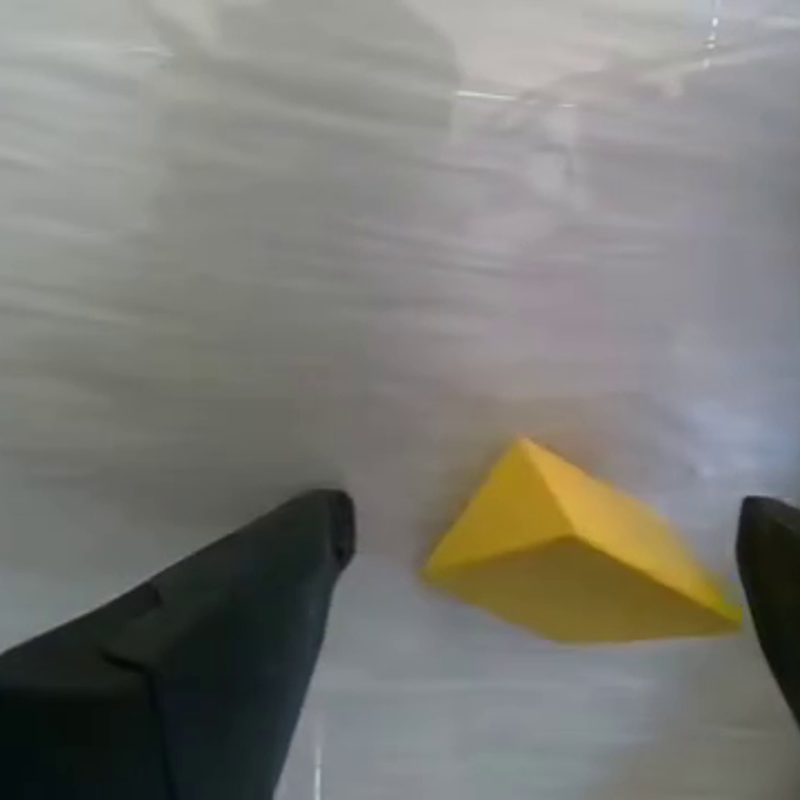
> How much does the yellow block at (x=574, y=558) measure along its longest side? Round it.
about 4 centimeters
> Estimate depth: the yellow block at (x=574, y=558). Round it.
about 10 centimeters
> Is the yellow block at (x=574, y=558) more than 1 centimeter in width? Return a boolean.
true
